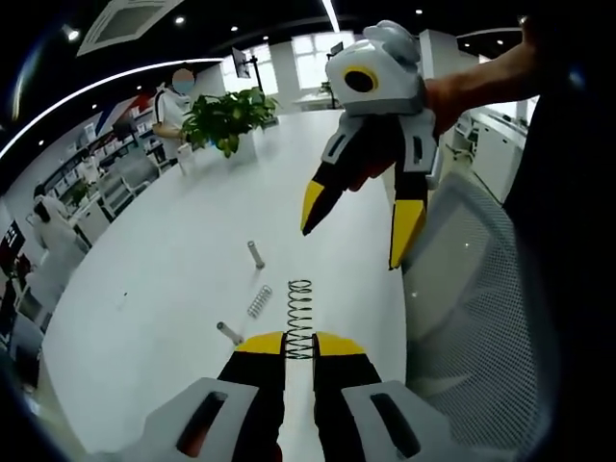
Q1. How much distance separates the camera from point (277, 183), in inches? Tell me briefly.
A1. The depth of point (277, 183) is 22.8 in.

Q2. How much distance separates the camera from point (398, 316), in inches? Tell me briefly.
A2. The depth of point (398, 316) is 9.9 in.

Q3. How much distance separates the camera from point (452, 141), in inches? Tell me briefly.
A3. The depth of point (452, 141) is 88.8 in.

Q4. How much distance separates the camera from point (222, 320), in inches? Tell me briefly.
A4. The depth of point (222, 320) is 11.3 in.

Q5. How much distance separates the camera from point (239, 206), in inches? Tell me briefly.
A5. The depth of point (239, 206) is 20.5 in.

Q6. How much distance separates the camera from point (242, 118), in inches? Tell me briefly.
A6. The depth of point (242, 118) is 24.3 in.

